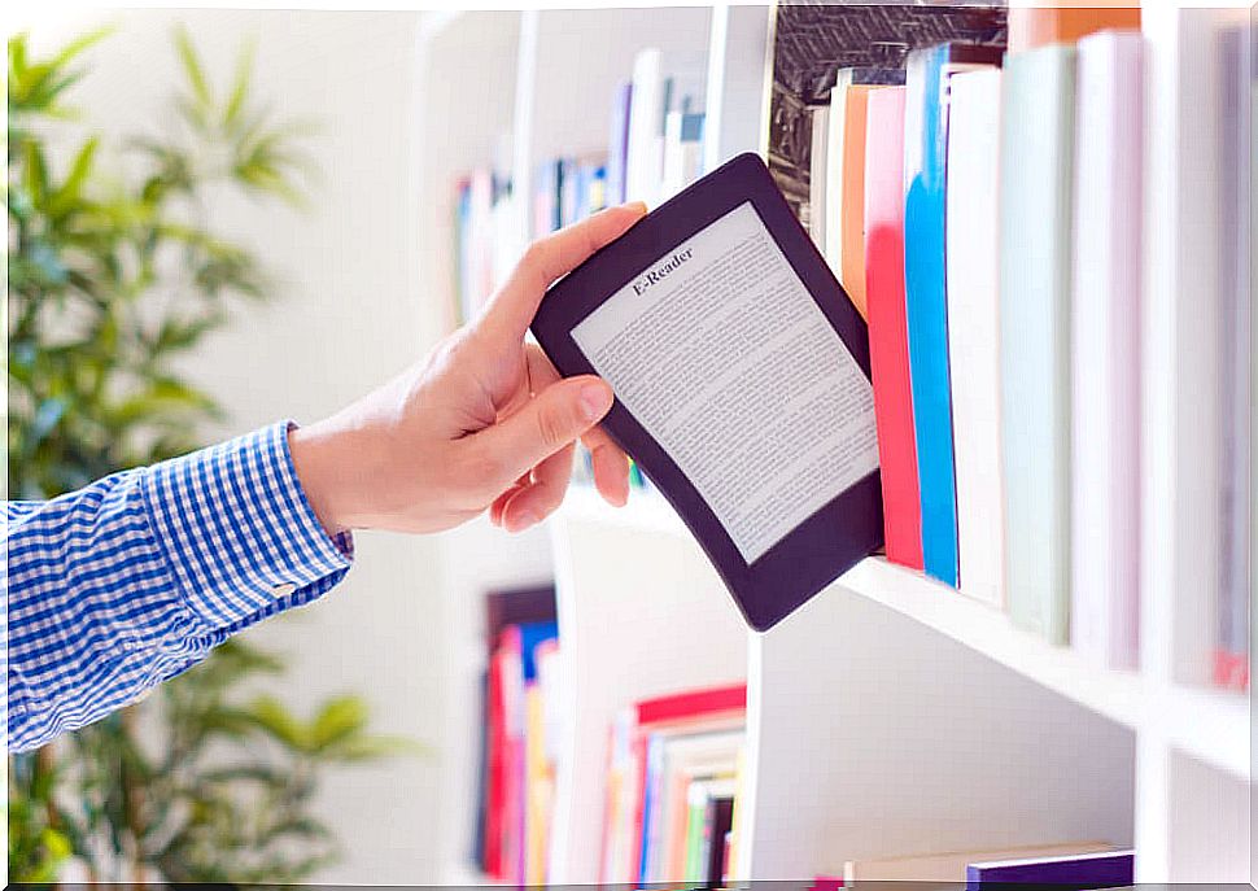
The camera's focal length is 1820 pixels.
Question: How far is the book @ (x=1235, y=353) located from the surface at (x=745, y=379)? (Unit: centimeters) Roughly is fine.
Answer: Close to 29 cm.

Question: How far is the blue book @ (x=931, y=288) to the red book @ (x=889, y=324)? (Unit: centimeters) Roughly is fine.
Answer: It's about 6 cm.

Question: the white book @ (x=1106, y=348) vs the blue book @ (x=931, y=288), which is further away
Answer: the blue book

Question: Please compute the straight-line distance between the white book @ (x=1106, y=348) and the teal book @ (x=1036, y=335). (Unit: centimeters) Roughly is fine.
Answer: I'd say 4 cm.

Question: Give me the range from the camera to the book @ (x=1235, y=353). (Unit: centimeters) Roughly is fine.
Answer: 63 cm from the camera.

